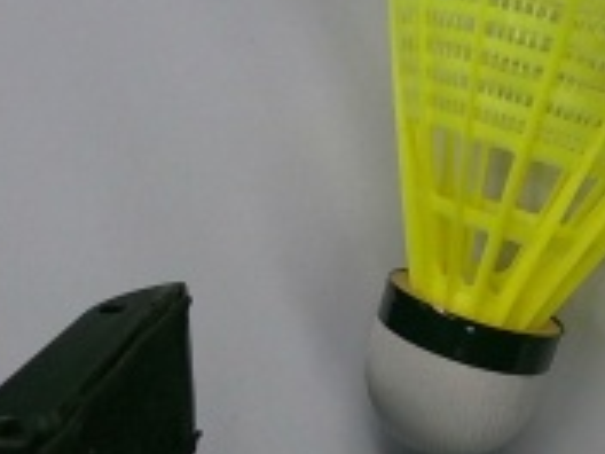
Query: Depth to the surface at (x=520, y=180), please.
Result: Approximately 8.9 centimeters.
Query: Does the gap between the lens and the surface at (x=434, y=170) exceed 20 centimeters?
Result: no
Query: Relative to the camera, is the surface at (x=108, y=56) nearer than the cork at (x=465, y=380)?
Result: no
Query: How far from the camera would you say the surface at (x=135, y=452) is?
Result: Roughly 7.7 centimeters.
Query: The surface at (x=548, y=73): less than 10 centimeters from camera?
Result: yes
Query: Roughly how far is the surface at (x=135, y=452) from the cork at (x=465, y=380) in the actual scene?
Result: My estimate is 4.3 centimeters.
